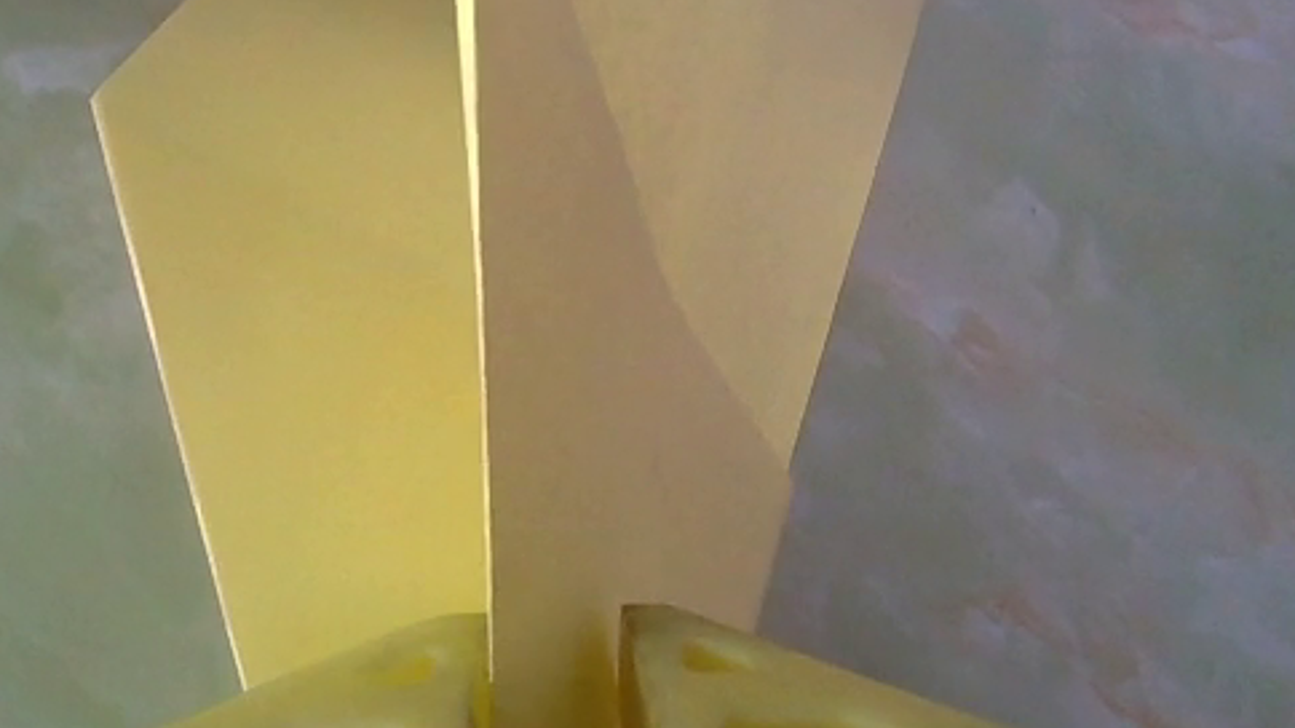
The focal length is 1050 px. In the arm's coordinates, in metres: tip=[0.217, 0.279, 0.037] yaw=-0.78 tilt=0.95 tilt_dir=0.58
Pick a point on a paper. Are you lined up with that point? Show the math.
Paper: at (587, 416)
Going straight down, the gripper lands at: (559, 661)
Gap right in the picture: about 0.000 m
Gap up in the picture: about 0.020 m
Picture right, in the arm's axes = (cos(yaw), sin(yaw)) = (cos(-0.78), sin(-0.78)) = (0.711, -0.703)
Picture up, in the arm's axes = (-sin(yaw), cos(yaw)) = (0.703, 0.711)
Move = gap right * picture right + gap up * picture up = 0.000 * (0.711, -0.703) + 0.020 * (0.703, 0.711) = (0.014, 0.014) m
Goal = tip + move = (0.217, 0.279) + (0.014, 0.014) = (0.231, 0.293) m
Distance to move = sqrt(0.014^2 + 0.014^2) = 0.01980 m
Lined up (within 0.02 m)? 0.01980 < 0.02, so yes
